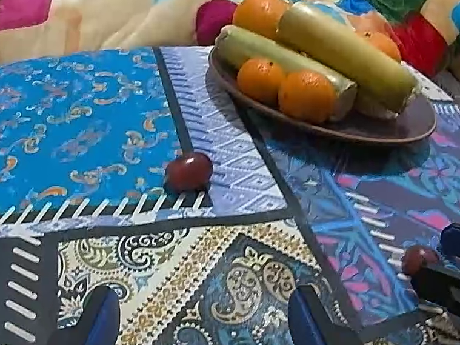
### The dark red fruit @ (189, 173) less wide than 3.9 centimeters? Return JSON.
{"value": true}

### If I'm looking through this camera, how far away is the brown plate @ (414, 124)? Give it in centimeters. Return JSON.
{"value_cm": 26}

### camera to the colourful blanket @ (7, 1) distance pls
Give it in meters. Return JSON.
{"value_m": 0.46}

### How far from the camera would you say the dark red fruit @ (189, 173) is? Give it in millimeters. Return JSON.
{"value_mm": 191}

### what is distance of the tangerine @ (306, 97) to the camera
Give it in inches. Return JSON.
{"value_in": 8}

